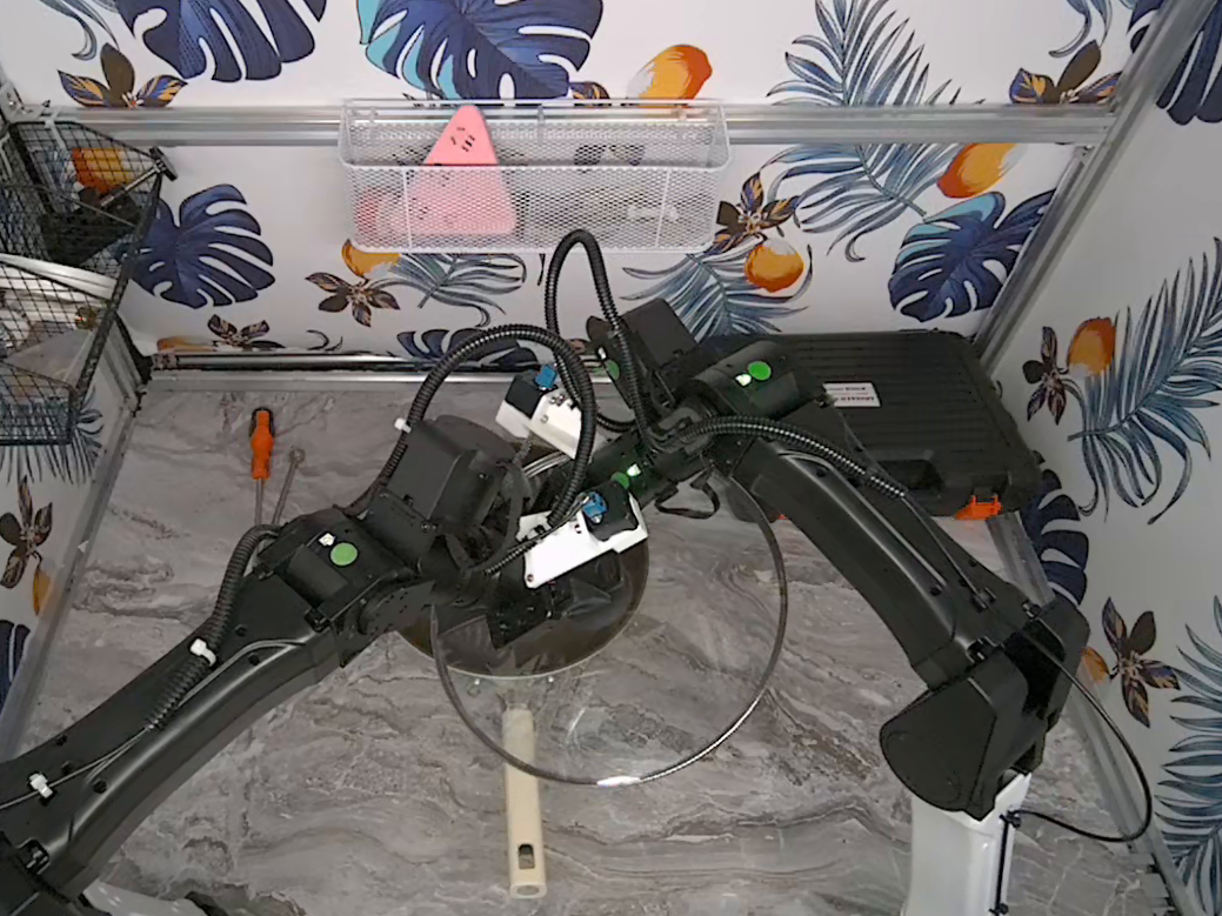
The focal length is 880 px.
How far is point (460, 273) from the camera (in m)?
1.135
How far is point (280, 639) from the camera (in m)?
0.478
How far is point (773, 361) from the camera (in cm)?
57.9
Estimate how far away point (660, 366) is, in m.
0.623
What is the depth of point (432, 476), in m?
0.538
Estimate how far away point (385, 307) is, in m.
1.193
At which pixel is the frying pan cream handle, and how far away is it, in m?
(519, 730), 0.833 m
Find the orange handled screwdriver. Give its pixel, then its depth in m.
(262, 440), 1.150 m
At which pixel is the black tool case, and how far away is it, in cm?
(926, 393), 113.4 cm
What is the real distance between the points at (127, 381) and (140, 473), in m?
0.163
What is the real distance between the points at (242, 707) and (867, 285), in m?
0.959
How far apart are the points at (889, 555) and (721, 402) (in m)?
0.136
